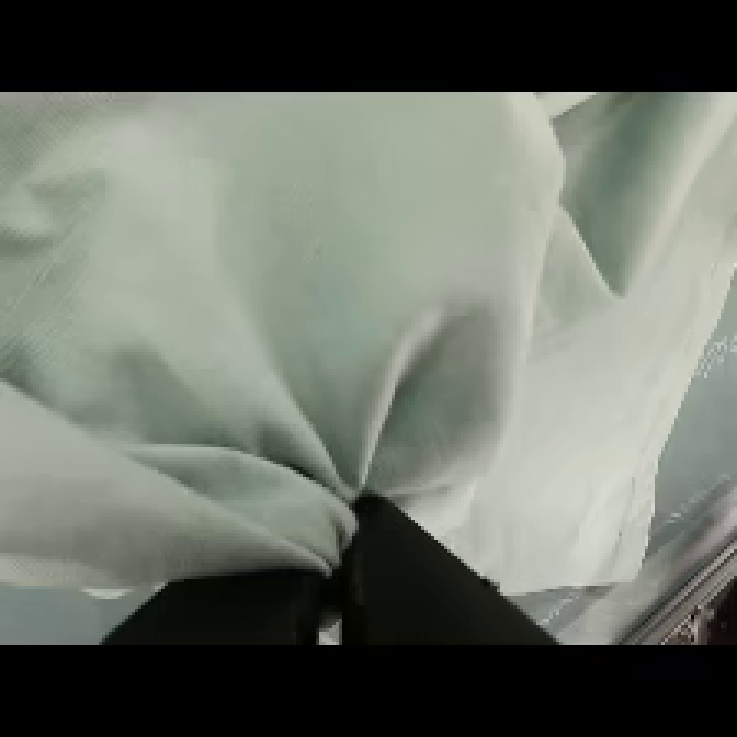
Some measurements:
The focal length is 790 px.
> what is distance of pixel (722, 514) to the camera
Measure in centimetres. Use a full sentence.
Measured from the camera, pixel (722, 514) is 52.3 cm away.
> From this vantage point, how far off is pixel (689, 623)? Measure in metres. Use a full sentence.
The z-distance from the camera to pixel (689, 623) is 0.534 m.
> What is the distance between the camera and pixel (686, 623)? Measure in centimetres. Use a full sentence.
In this image, the depth of pixel (686, 623) is roughly 53.1 cm.
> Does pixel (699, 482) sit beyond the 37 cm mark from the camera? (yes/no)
Yes
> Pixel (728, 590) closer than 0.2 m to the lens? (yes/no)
No
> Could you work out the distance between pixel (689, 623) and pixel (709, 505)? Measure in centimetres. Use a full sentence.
Pixel (689, 623) and pixel (709, 505) are 9.1 cm apart.
